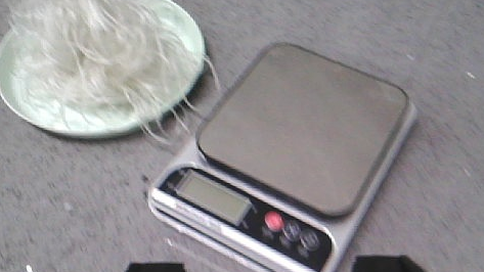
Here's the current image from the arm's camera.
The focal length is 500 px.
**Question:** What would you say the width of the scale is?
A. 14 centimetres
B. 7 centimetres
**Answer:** A

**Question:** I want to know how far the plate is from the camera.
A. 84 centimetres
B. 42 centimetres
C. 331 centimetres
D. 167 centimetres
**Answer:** B

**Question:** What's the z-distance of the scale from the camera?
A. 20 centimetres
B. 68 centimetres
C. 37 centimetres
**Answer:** C

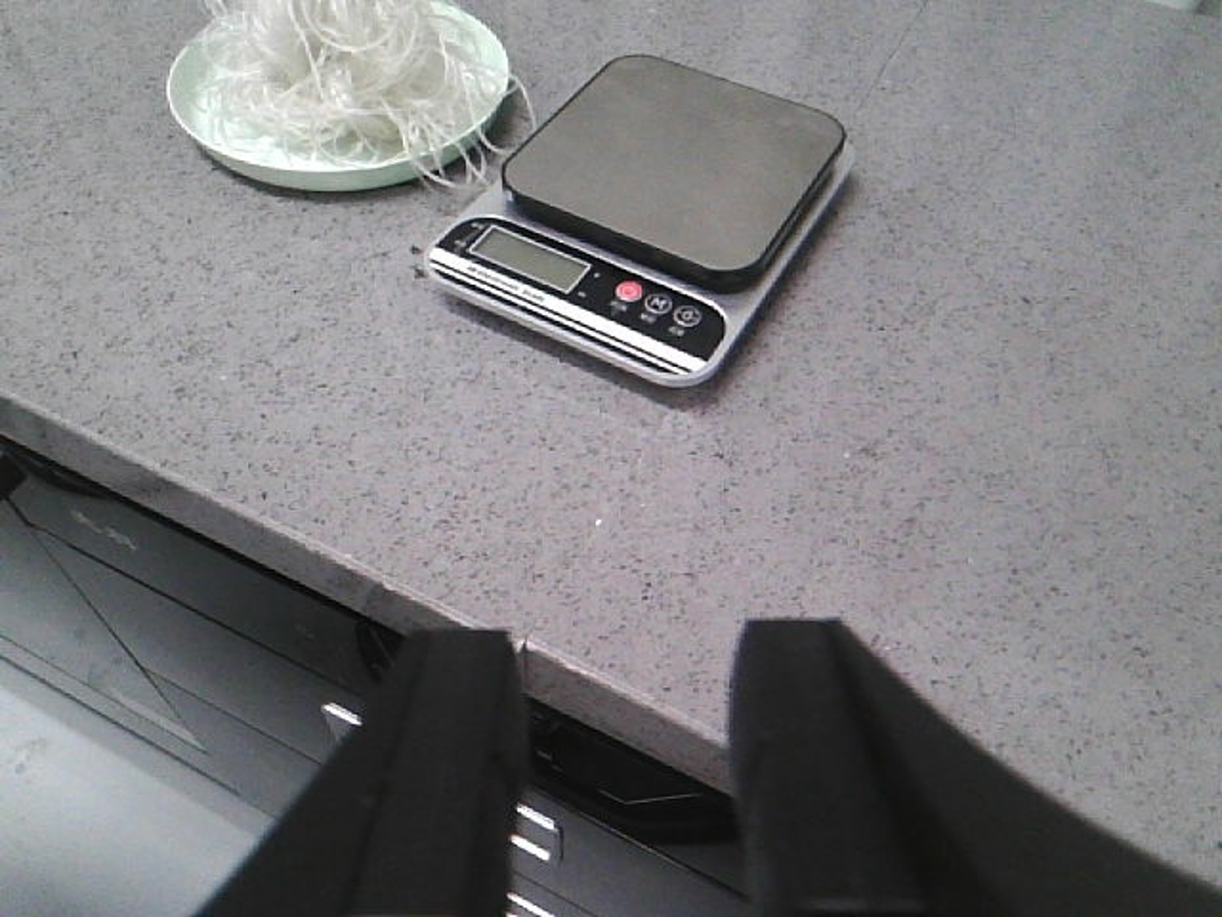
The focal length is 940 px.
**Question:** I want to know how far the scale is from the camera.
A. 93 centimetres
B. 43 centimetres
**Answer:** B

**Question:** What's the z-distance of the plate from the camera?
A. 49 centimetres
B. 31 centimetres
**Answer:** A

